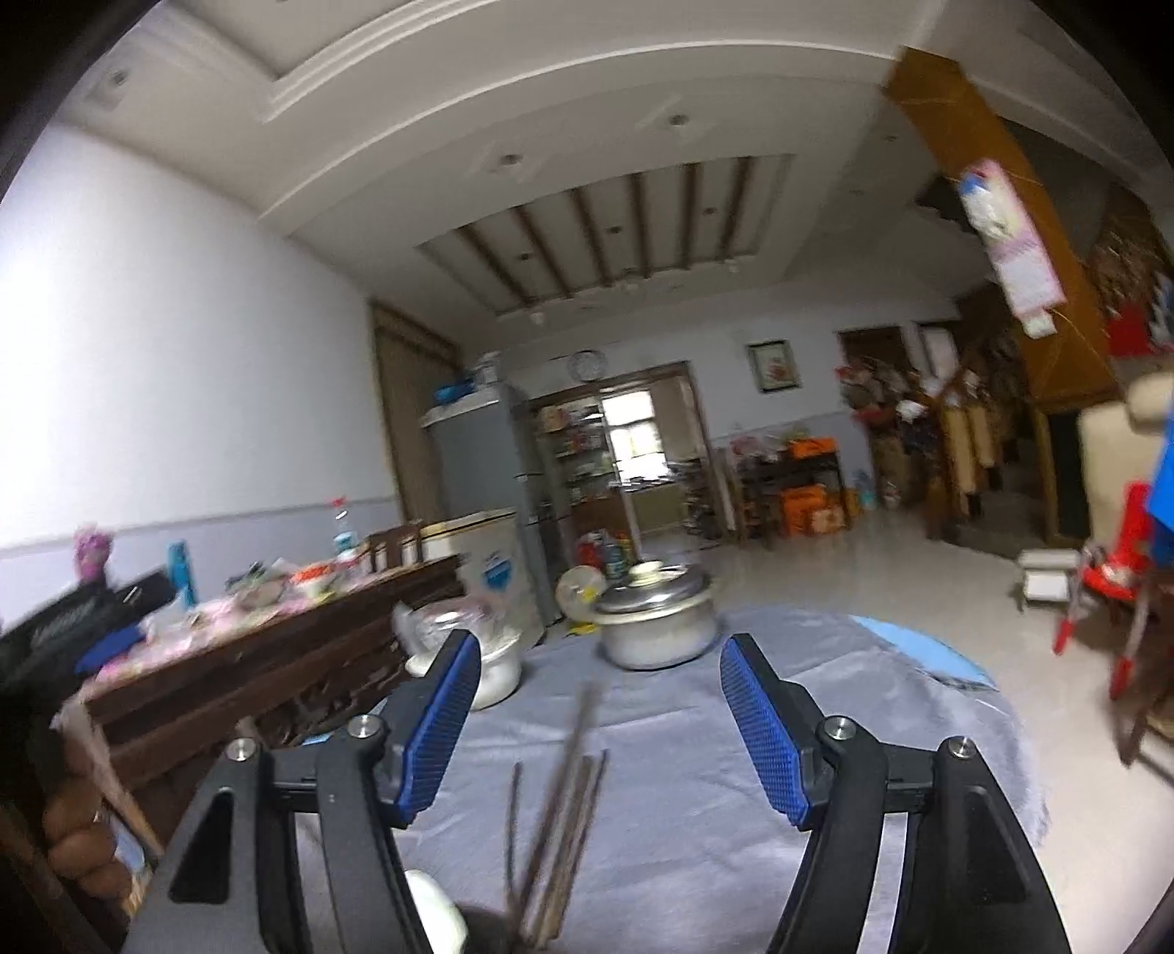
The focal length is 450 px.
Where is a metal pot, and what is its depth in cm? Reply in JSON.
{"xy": [658, 617], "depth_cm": 58.8}
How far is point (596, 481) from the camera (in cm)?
500.8
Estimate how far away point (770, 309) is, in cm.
439.9
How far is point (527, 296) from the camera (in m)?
3.793
